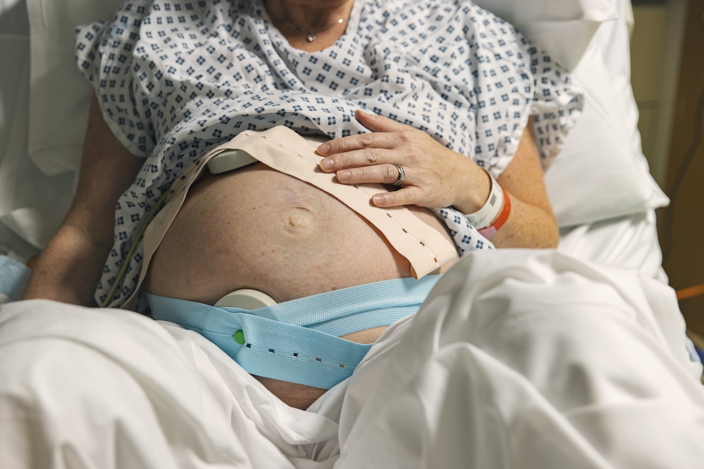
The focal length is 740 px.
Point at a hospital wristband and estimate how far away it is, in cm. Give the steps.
Pixel: (488, 207)
Edges: (477, 229), (497, 183)
Apparent span = √((497 − 477)² + (229 − 183)²) = 50 px
True span ≈ 6.1 cm
Depth = focal length × true span ÷ apparent span = 740 × 6.1 ÷ 50 = 90.3 cm
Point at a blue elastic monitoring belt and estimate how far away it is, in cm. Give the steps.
Pixel: (300, 327)
Edges: (157, 319), (417, 311)
Apparent span = √((417 − 157)² + (319 − 311)²) = 260 px
True span ≈ 26.8 cm
Depth = focal length × true span ÷ apparent span = 740 × 26.8 ÷ 260 = 76.3 cm
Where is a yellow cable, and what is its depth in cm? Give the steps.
Pixel: (133, 249)
Edges: (102, 307), (165, 190)
Apparent span = √((165 − 102)² + (307 − 190)²) = 133 px
True span ≈ 16.3 cm
Depth = focal length × true span ÷ apparent span = 740 × 16.3 ÷ 133 = 90.7 cm
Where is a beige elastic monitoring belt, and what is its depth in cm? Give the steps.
Pixel: (308, 171)
Edges: (184, 174), (452, 244)
Apparent span = √((452 − 184)² + (244 − 174)²) = 277 px
True span ≈ 30.6 cm
Depth = focal length × true span ÷ apparent span = 740 × 30.6 ÷ 277 = 81.7 cm
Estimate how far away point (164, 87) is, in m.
0.93
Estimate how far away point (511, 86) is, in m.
0.97
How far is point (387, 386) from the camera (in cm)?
61.3
